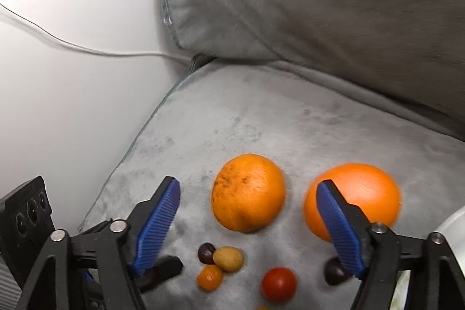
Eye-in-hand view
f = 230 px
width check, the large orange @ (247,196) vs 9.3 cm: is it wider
Nope.

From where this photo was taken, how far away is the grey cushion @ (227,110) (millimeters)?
From the lens, the grey cushion @ (227,110) is about 307 mm away.

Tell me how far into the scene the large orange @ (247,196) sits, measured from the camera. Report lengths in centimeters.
The camera is separated from the large orange @ (247,196) by 17.3 cm.

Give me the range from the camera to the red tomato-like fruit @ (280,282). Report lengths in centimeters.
Measured from the camera, the red tomato-like fruit @ (280,282) is 14.4 cm away.

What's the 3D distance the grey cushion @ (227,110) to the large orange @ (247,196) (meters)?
As the crow flies, the grey cushion @ (227,110) to the large orange @ (247,196) is 0.156 m.

